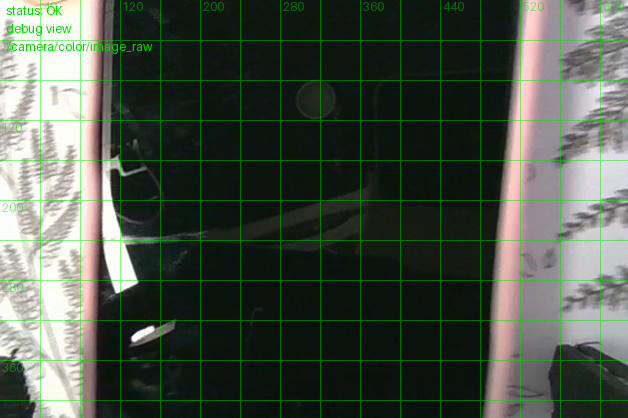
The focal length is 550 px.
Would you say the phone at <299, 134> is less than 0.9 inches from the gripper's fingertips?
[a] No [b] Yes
[a] No
